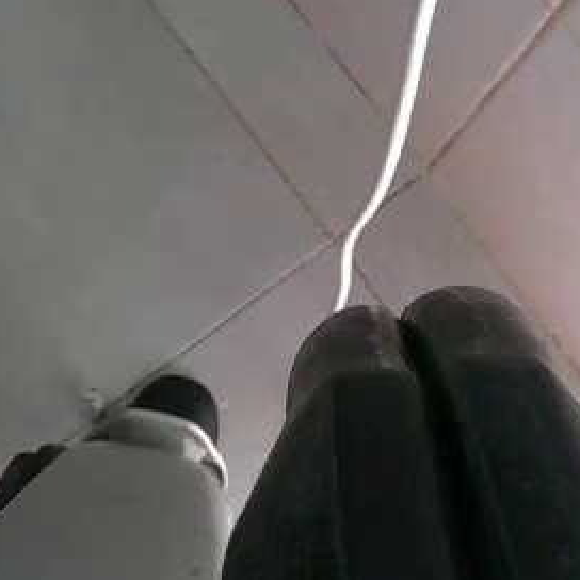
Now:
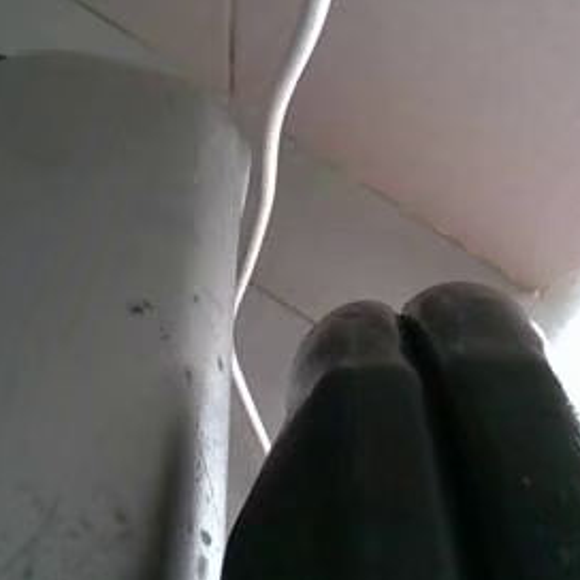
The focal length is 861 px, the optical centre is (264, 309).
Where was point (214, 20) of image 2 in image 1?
[442, 125]
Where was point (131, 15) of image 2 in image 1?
[374, 89]
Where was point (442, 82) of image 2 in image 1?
out of view
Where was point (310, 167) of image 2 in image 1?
[464, 244]
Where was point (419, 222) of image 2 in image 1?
[532, 315]
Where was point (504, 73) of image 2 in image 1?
out of view
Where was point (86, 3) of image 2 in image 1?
[341, 64]
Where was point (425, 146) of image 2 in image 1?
[562, 270]
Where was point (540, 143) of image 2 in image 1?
out of view
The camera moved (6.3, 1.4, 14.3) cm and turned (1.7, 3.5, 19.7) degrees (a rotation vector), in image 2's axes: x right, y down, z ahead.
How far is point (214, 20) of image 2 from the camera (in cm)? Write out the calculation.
Same point in image 1: (442, 125)
Lens distortion: small
With the camera's turn undone = (442, 125) rotated by (-1.7, -3.5, -19.7) degrees = (321, 113)
Disparity in x = 321 - 214 = 107 px
Pixels from centre = 321 - 264 = 57 px
Depth = (focal length * move right - pixels from centre * move ahead) / disparity = (861 * 6.3 - 57 * 14.3) / 107 = (5424.3 - 815.1) / 107 = 4609.2 / 107 = 43.1 cm
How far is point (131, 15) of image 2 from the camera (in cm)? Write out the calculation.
Same point in image 1: (374, 89)
Lens distortion: small
With the camera's turn undone = (374, 89) rotated by (-1.7, -3.5, -19.7) degrees = (246, 101)
Disparity in x = 246 - 131 = 115 px
Pixels from centre = 246 - 264 = -18 px
Depth = (focal length * move right - pixels from centre * move ahead) / disparity = (861 * 6.3 - (-18) * 14.3) / 115 = (5424.3 - (-257.4)) / 115 = 5681.7 / 115 = 49.4 cm
